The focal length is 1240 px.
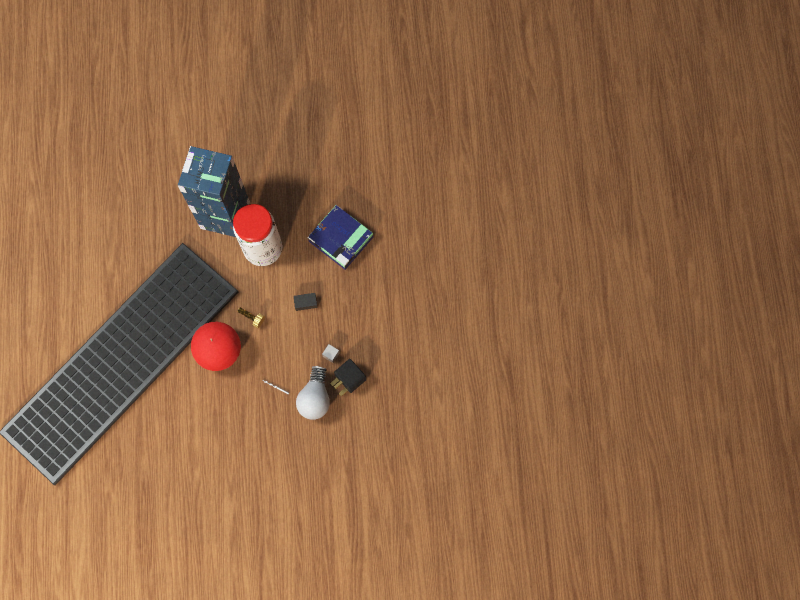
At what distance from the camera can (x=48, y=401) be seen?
2.033 metres

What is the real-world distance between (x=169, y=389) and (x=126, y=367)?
8.0 cm

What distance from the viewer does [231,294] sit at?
207.7cm

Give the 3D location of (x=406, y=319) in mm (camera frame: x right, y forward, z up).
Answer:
(11, 2074, -33)

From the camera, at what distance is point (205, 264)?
82.39 inches

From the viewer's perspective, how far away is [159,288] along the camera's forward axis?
2.083m

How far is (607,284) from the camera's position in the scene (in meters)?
2.083

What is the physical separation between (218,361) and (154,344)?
132 mm

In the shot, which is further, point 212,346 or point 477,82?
point 477,82

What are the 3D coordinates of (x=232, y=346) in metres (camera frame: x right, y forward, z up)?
(-0.271, 2.003, -0.075)

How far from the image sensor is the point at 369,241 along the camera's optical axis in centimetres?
210.9

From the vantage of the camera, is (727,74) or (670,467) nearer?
(670,467)

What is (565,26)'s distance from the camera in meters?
2.218

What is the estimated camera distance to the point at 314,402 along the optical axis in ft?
6.506

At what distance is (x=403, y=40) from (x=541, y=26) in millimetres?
249

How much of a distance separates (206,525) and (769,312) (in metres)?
0.991

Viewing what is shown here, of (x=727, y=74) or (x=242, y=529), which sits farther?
(x=727, y=74)
